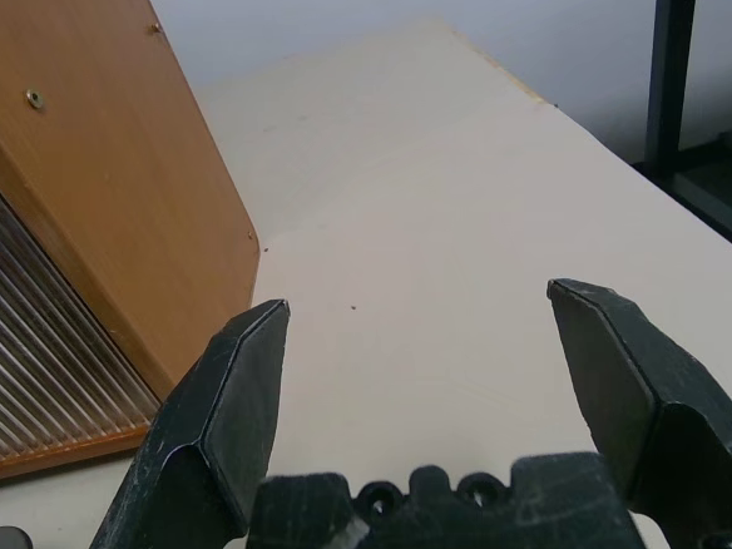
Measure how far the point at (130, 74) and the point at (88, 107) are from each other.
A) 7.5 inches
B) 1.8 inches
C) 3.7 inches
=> B
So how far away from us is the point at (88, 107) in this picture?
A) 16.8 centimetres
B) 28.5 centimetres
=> A
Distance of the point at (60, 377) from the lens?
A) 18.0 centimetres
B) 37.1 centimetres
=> A
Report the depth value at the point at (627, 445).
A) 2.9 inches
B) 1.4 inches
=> A
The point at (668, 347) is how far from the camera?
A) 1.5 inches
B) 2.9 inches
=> B
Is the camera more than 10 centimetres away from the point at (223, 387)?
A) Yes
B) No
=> B
